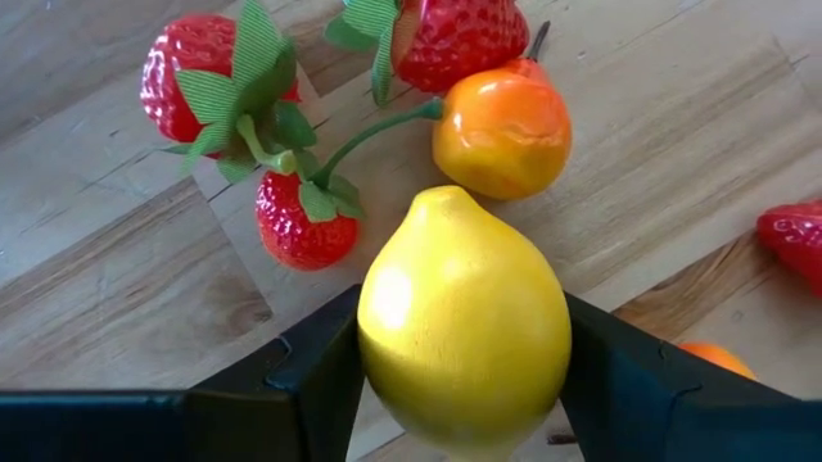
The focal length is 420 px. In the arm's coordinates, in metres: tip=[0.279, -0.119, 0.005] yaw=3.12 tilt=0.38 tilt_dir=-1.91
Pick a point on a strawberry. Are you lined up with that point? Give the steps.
Strawberry: at (789, 225)
Where the gripper would land: (452, 306)
Error right in the image ≈ 0.080 m
Error up in the image ≈ 0.022 m
Image right, in the arm's axes = (cos(yaw), sin(yaw)) = (cos(3.12), sin(3.12)) = (-1.000, 0.022)
Image up, in the arm's axes = (-sin(yaw), cos(yaw)) = (-0.022, -1.000)
Move = error right × image right + error up × image up = 0.080 × (-1.000, 0.022) + 0.022 × (-0.022, -1.000) = (-0.080, -0.020) m
New position = tip + move = (0.279, -0.119) + (-0.080, -0.020) = (0.199, -0.139) m
Length of the move = √((-0.080)² + (-0.020)²) = 0.082 m
Lined up (within 0.02 m)? 0.082 ≥ 0.02, so no
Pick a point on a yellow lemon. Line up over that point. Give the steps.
Yellow lemon: at (464, 318)
Where the gripper would land: (452, 306)
Error right in the image ≈ -0.007 m (as if seen from straight overhead; perspective puts the point's pixel right of the landing spot)
Error up in the image ≈ 0.005 m (as if seen from straight overhead; perspective puts the point's pixel below the landing spot)
Image right, in the arm's axes = (cos(yaw), sin(yaw)) = (cos(3.12), sin(3.12)) = (-1.000, 0.022)
Image up, in the arm's axes = (-sin(yaw), cos(yaw)) = (-0.022, -1.000)
Move = error right × image right + error up × image up = -0.007 × (-1.000, 0.022) + 0.005 × (-0.022, -1.000) = (0.007, -0.005) m
New position = tip + move = (0.279, -0.119) + (0.007, -0.005) = (0.286, -0.124) m
Length of the move = √(0.007² + (-0.005)²) = 0.009 m
Lined up before moving (within 0.02 m)? 0.009 < 0.02, so yes
